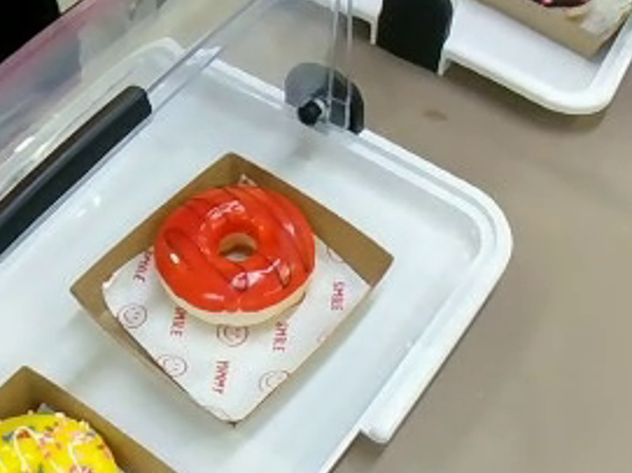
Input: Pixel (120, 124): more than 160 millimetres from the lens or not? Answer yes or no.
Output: Yes
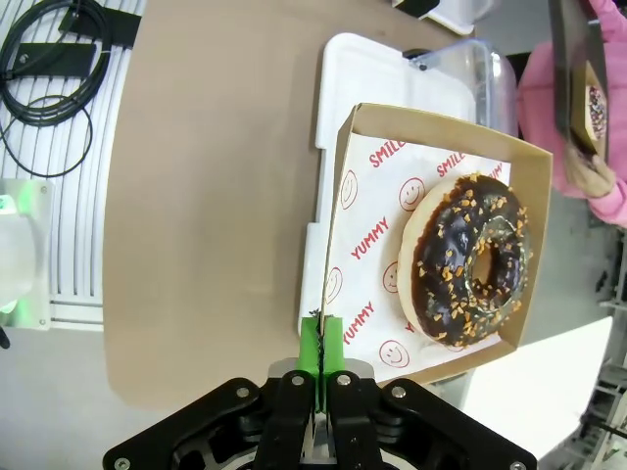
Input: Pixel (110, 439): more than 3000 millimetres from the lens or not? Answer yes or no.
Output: No
